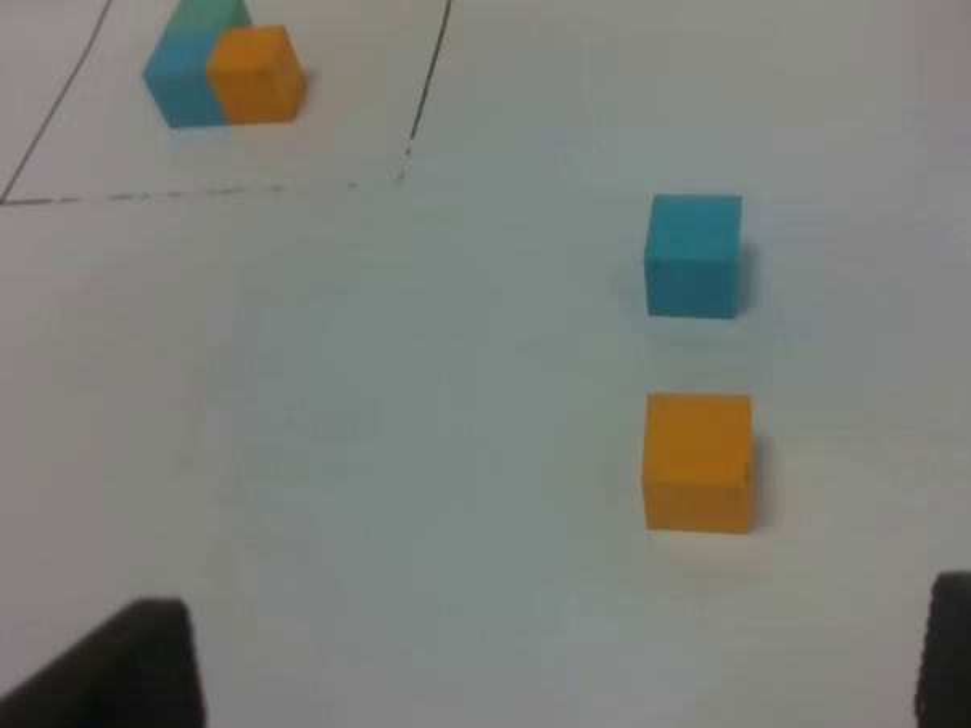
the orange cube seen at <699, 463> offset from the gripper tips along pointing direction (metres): 0.217
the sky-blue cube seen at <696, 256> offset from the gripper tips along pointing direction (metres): 0.299
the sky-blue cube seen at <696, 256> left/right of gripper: right
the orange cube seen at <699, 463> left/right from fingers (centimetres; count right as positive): 6.4
